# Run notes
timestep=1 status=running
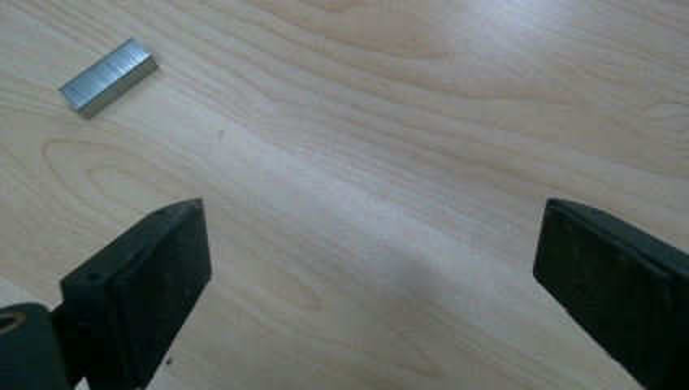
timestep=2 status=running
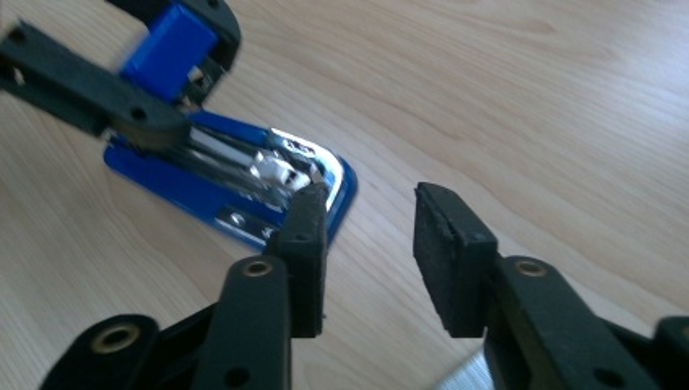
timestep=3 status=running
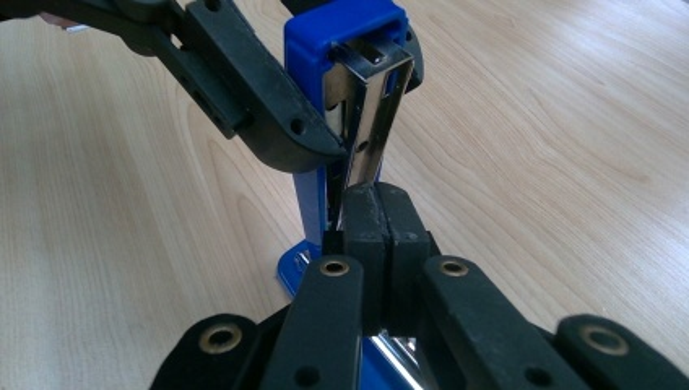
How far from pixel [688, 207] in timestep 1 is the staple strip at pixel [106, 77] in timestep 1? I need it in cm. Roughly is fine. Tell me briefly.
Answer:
The distance is about 25 centimeters.
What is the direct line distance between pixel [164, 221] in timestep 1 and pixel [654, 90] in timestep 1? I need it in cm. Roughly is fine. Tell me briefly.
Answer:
22 centimeters or so.
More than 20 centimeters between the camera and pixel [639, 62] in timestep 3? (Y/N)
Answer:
Y
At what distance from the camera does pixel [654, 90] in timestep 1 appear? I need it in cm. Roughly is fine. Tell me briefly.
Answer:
The camera is 17 centimeters from pixel [654, 90] in timestep 1.
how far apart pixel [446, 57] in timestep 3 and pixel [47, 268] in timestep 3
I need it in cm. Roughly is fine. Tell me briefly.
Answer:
That's roughly 30 centimeters.
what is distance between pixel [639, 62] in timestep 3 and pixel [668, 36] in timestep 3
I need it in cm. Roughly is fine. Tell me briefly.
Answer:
Just about 6 centimeters.
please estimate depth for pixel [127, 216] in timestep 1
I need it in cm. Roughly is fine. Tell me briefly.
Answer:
About 13 centimeters from the camera.
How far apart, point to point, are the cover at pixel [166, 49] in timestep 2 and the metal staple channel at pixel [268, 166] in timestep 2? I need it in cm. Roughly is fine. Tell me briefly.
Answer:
It's about 7 centimeters.
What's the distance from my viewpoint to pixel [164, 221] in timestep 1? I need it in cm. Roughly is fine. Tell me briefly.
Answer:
8 centimeters from the camera.
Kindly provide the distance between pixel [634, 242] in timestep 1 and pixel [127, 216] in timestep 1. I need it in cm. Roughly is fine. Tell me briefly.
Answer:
approx 15 centimeters
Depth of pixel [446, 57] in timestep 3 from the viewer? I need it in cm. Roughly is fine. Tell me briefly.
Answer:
Pixel [446, 57] in timestep 3 sits about 29 centimeters away.
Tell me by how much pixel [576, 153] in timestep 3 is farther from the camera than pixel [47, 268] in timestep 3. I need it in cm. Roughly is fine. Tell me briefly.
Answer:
Just about 6 centimeters.
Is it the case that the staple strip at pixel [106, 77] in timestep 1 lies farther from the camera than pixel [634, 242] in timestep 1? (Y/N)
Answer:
Y
